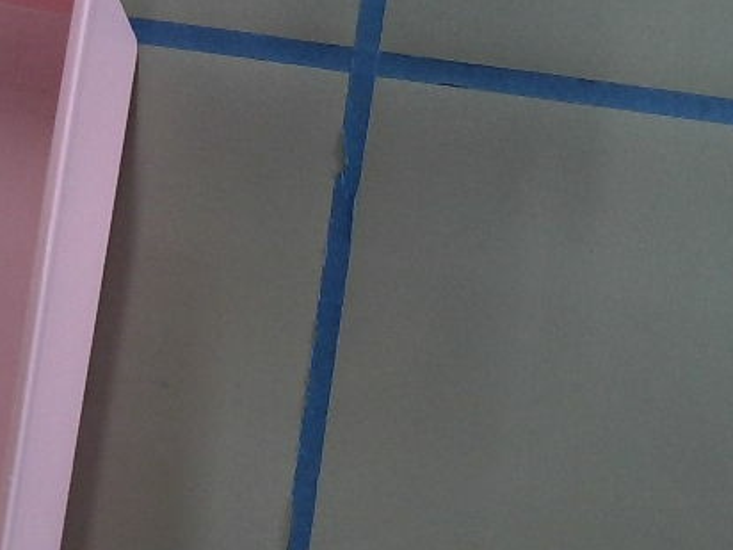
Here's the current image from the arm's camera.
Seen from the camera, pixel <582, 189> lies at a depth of 34 centimeters.
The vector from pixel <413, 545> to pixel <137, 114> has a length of 21 centimeters.
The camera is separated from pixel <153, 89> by 32 centimeters.
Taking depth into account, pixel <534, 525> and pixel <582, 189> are 14 centimeters apart.
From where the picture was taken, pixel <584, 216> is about 34 centimeters away.
